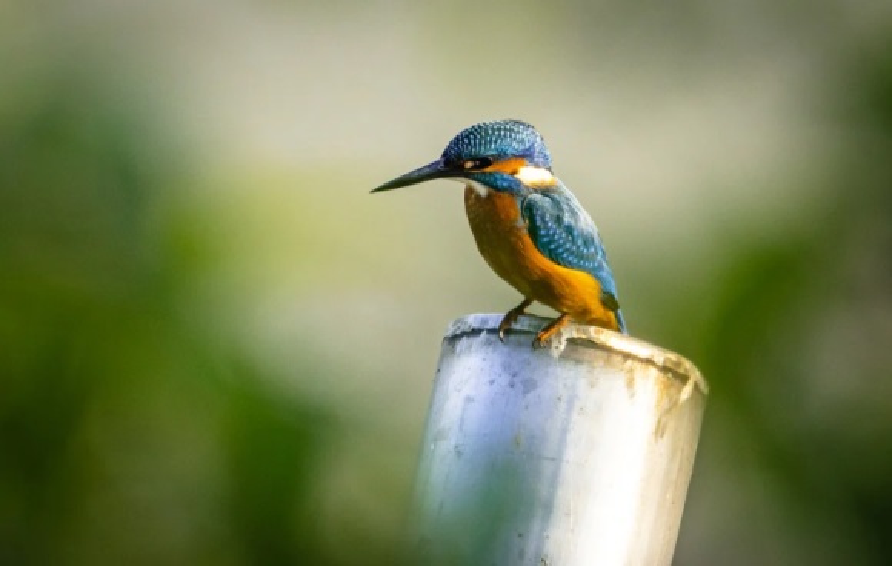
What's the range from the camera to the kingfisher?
Approximately 0.681 meters.

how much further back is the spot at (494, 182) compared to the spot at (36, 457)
Approximately 0.301 meters.

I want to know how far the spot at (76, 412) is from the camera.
Approximately 0.388 meters.

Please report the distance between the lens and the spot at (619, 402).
Approximately 0.460 meters.

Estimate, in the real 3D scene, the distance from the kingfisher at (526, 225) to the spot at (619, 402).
Approximately 0.227 meters.

